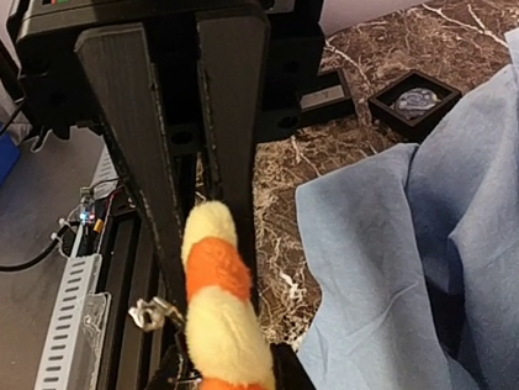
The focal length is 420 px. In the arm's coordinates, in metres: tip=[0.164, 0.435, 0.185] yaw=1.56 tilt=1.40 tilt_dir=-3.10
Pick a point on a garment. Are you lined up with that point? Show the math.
Garment: at (510, 206)
Going straight down, the gripper lands at: (232, 361)
Gap right in the picture ≈ 0.119 m
Gap up in the picture ≈ 0.079 m
Picture right, in the arm's axes = (cos(yaw), sin(yaw)) = (cos(1.56), sin(1.56)) = (0.011, 1.000)
Picture up, in the arm's axes = (-sin(yaw), cos(yaw)) = (-1.000, 0.011)
Move = gap right × picture right + gap up × picture up = 0.119 × (0.011, 1.000) + 0.079 × (-1.000, 0.011) = (-0.078, 0.120) m
New position = tip + move = (0.164, 0.435) + (-0.078, 0.120) = (0.086, 0.555) m
Distance to move = √((-0.078)² + 0.120²) = 0.143 m
Lined up (within 0.02 m)? 0.143 ≥ 0.02, so no
